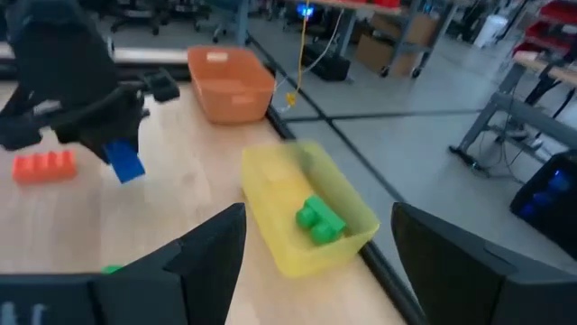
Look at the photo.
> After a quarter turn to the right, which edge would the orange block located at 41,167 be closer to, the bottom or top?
Top
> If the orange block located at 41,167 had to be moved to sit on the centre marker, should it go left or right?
Right
